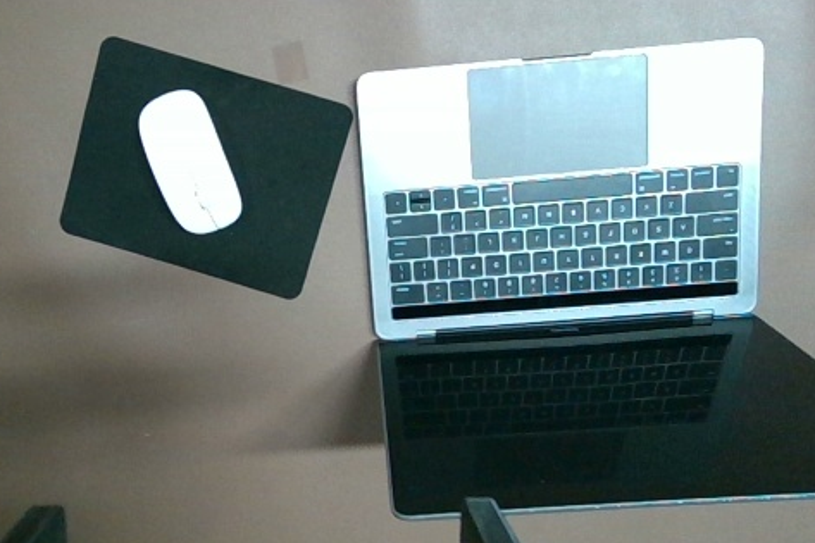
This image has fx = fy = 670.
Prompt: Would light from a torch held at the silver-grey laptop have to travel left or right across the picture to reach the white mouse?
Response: left

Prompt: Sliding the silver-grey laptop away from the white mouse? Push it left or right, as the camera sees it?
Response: right

